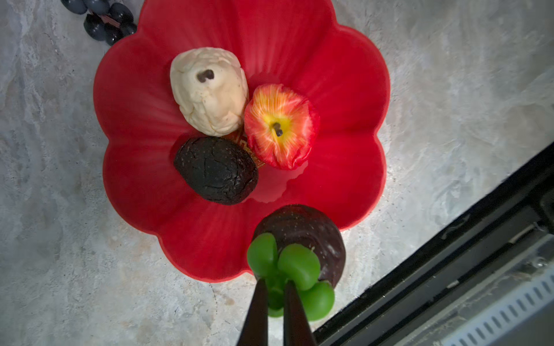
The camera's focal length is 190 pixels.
the red apple real width:
0.059 meters.
straight-line distance the red fruit bowl at (287, 40) to the red apple at (281, 117):
0.089 meters.
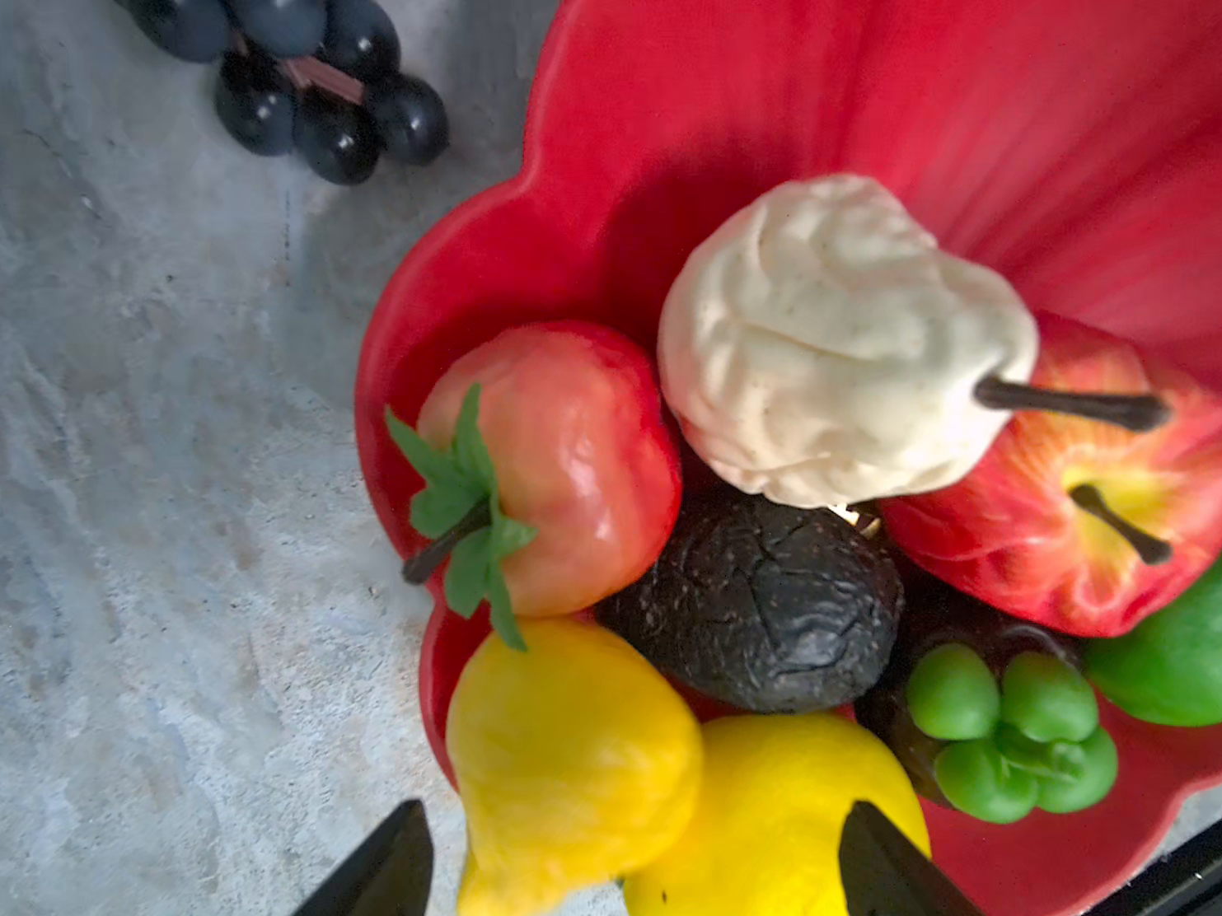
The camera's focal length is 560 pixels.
the lemon at (572, 729) real width:
0.050 meters.
straight-line distance the dark avocado at (764, 605) to the lemon at (572, 729):
0.052 meters.
